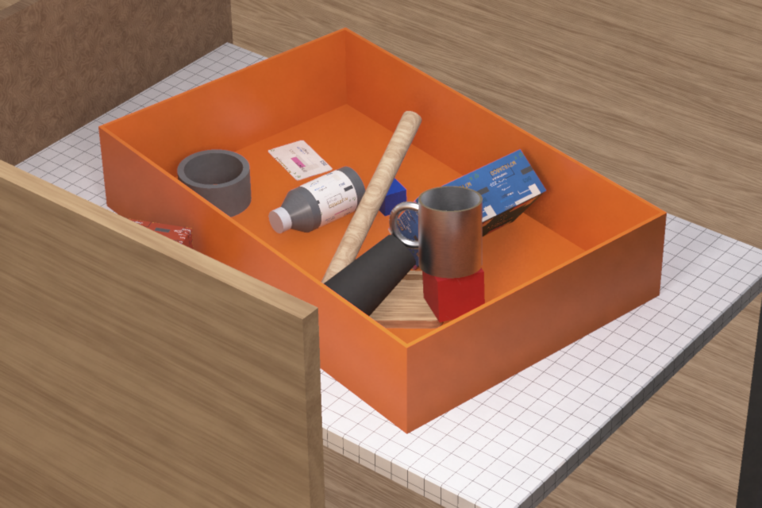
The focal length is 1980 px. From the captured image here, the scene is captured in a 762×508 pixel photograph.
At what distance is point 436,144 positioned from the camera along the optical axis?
262.5 cm

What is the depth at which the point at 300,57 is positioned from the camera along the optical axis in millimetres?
2662

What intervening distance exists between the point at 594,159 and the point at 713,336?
204.9 centimetres

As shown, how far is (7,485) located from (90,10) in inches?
32.92

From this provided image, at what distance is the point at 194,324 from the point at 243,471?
15.0 cm

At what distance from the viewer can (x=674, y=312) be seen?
2359mm

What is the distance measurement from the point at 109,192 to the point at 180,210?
0.17 metres

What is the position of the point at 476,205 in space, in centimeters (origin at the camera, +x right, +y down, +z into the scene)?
(10.9, -5.5, 225.7)

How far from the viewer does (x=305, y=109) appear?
2.71 meters

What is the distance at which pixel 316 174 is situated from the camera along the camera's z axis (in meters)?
2.61

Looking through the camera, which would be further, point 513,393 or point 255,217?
point 255,217

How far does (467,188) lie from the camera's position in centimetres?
230.3

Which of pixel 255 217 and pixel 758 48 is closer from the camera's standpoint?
pixel 255 217

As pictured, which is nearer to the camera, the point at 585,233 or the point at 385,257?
the point at 385,257

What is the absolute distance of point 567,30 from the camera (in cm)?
487.5

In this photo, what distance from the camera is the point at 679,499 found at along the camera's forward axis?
11.377 ft

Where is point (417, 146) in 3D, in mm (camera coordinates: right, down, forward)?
(49, -145, 2664)

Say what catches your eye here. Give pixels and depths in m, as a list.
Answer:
- cup (373,275): 2.268 m
